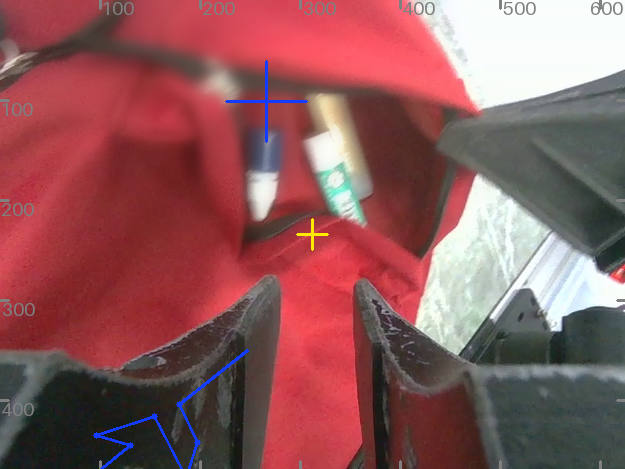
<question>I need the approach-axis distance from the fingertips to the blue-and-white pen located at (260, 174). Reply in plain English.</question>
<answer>The gripper's remaining advance to be level with the blue-and-white pen located at (260, 174) is 3.7 inches.</answer>
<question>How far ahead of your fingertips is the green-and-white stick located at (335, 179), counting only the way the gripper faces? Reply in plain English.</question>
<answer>The fingertips would come level with the green-and-white stick located at (335, 179) after a forward move of 4.3 inches.</answer>
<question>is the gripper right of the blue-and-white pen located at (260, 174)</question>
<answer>yes</answer>
